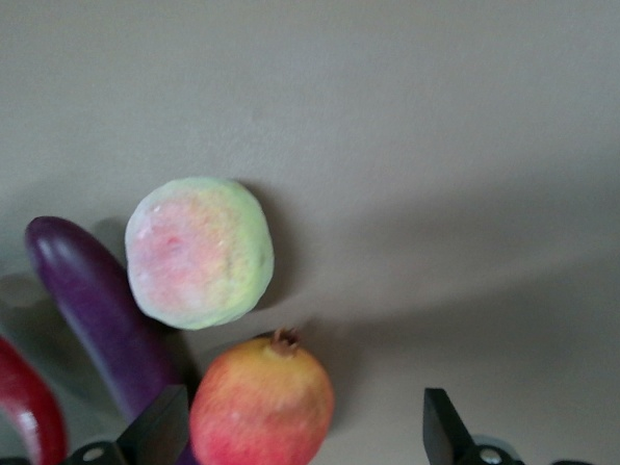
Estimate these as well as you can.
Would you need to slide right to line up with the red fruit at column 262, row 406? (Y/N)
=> N
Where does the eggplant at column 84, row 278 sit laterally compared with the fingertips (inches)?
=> Left by 4.7 inches
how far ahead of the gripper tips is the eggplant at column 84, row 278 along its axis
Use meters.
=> 0.049 meters
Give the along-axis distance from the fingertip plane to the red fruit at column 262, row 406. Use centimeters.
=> 2.2 centimeters
